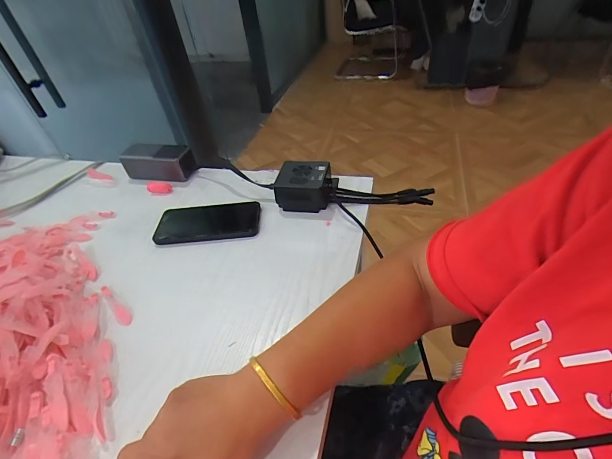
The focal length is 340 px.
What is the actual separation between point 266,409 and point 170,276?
0.26m

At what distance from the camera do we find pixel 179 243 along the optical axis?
1.645 ft

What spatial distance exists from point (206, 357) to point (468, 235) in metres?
0.29

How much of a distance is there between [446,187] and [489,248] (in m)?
1.43

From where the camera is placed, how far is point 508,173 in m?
1.66

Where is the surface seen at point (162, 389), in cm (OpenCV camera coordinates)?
(-14.7, 16.4, 34.5)

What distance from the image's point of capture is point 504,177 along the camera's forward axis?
5.444ft

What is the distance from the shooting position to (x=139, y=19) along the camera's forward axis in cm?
134.4

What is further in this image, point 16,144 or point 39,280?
point 16,144

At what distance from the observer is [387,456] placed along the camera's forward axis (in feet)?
1.26

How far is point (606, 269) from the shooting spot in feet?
0.61

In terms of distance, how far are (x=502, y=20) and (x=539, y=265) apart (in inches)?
90.19

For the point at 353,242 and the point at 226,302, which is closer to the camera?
the point at 226,302

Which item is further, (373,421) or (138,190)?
(138,190)

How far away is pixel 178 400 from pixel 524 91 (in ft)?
8.60

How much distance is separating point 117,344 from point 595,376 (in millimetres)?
430

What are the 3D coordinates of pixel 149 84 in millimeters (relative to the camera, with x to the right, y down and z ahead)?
(-742, -688, 1589)

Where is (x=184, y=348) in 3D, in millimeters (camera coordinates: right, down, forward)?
(-136, 133, 376)

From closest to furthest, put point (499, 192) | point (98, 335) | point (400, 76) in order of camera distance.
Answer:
point (98, 335) → point (499, 192) → point (400, 76)

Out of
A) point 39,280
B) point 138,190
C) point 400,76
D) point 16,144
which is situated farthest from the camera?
point 400,76

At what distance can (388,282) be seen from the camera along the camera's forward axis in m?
0.32

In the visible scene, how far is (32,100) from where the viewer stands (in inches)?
66.14

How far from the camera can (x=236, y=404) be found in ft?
0.86
